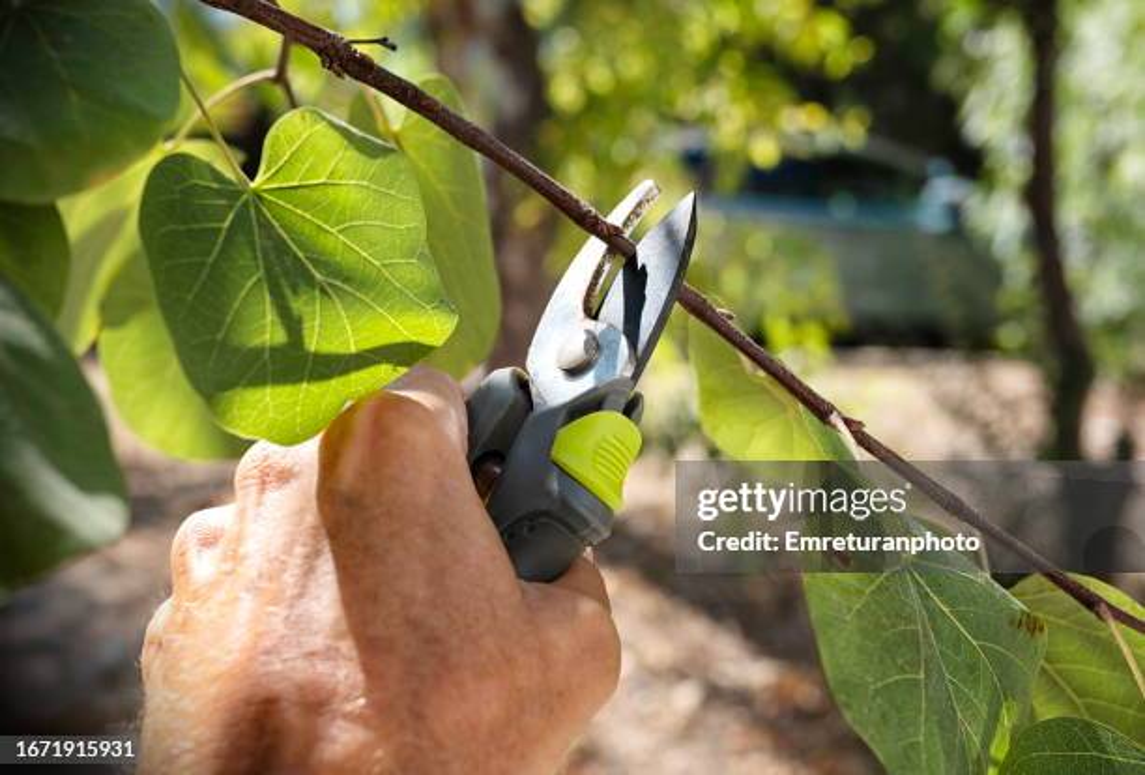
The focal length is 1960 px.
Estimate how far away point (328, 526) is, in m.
0.549
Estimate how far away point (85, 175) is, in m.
0.567
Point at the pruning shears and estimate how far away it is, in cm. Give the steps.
Location: (579, 395)
Edge pixels: (515, 568), (657, 190)
Span in the image = sqrt((657 - 515)^2 + (568 - 190)^2) = 404 px
Real span: about 12.7 cm
Distance from the camera = focal length * real span / span in the image = 1960 * 12.7 / 404 = 61.6 cm
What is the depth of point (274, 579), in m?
0.546
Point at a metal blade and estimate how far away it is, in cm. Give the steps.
Location: (622, 309)
Edge pixels: (537, 407), (693, 195)
Span in the image = sqrt((693 - 537)^2 + (407 - 195)^2) = 263 px
Real span: about 8.4 cm
Distance from the camera = focal length * real span / span in the image = 1960 * 8.4 / 263 = 62.6 cm
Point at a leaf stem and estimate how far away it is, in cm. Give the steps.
Location: (216, 133)
Edge pixels: (180, 72), (247, 188)
Span in the image = sqrt((247 - 180)^2 + (188 - 72)^2) = 134 px
Real span: about 4.0 cm
Distance from the camera = focal length * real span / span in the image = 1960 * 4.0 / 134 = 58.5 cm
